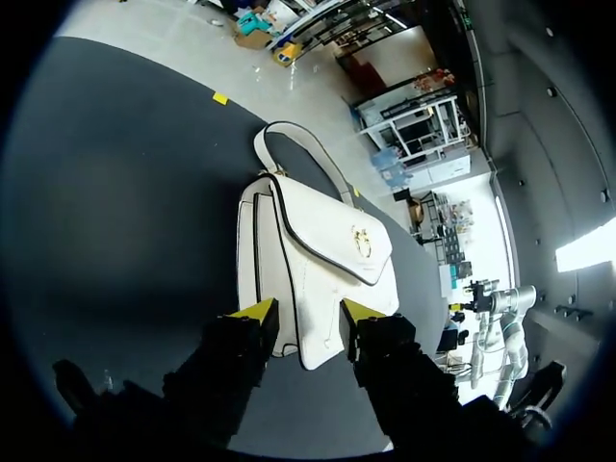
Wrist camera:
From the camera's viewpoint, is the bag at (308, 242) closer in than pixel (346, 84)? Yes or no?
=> yes
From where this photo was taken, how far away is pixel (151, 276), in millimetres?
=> In this image, the depth of pixel (151, 276) is roughly 100 mm.
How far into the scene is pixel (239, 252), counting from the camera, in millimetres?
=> In camera coordinates, pixel (239, 252) has a depth of 149 mm.
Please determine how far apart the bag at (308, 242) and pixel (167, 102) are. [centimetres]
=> Taking depth into account, the bag at (308, 242) and pixel (167, 102) are 17.5 cm apart.
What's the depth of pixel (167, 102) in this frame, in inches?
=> Looking through the camera, pixel (167, 102) is about 4.8 in away.
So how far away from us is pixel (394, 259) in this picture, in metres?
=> From the lens, pixel (394, 259) is about 0.458 m away.
